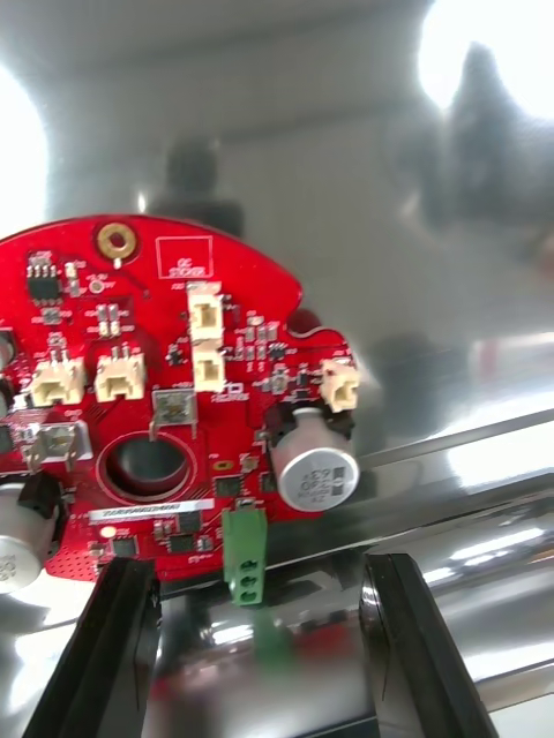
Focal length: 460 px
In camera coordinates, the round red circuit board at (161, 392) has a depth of 0.089 meters.
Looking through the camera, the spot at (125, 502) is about 0.102 meters away.
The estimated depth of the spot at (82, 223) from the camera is 0.075 meters.
